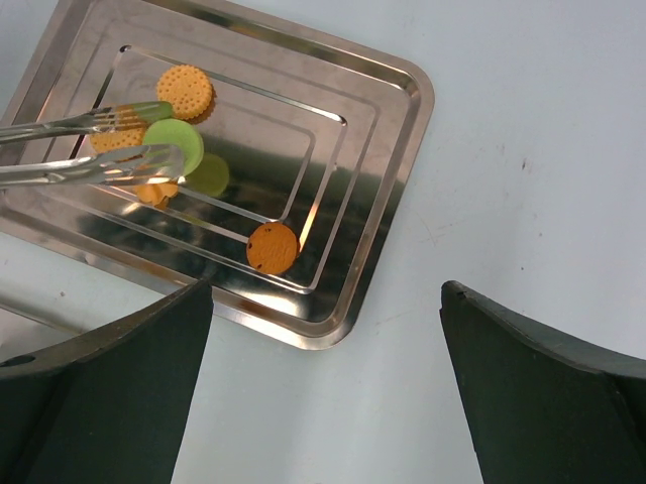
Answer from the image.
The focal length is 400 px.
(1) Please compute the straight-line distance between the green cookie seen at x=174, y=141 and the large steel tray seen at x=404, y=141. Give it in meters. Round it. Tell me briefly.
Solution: The distance is about 0.19m.
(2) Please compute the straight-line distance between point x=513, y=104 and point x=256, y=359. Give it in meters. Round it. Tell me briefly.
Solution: The distance is about 0.31m.
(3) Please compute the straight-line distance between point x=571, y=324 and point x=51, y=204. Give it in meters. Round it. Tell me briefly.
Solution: The distance is about 0.45m.
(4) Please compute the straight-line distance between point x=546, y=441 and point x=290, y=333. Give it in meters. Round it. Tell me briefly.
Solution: The distance is about 0.25m.
